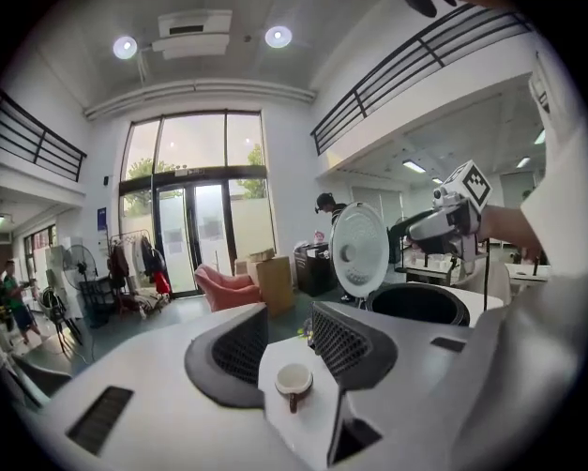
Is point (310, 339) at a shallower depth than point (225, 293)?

yes

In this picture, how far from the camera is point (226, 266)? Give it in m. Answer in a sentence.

Seen from the camera, point (226, 266) lies at a depth of 2.76 m.

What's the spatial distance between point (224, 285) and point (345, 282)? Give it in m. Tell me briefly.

The estimated distance from point (345, 282) to point (224, 285) is 1.80 m.

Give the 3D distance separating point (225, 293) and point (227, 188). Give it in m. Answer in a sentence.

The vector from point (225, 293) to point (227, 188) has a length of 2.31 m.

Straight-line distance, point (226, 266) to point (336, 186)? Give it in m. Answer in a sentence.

Point (336, 186) lies at a distance from point (226, 266) of about 3.39 m.

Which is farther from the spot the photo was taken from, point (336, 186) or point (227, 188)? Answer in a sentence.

From the camera's viewpoint, the farther of point (336, 186) and point (227, 188) is point (336, 186).

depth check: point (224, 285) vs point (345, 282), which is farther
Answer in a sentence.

In terms of distance to the camera, between point (224, 285) and point (345, 282) the larger belongs to point (224, 285).

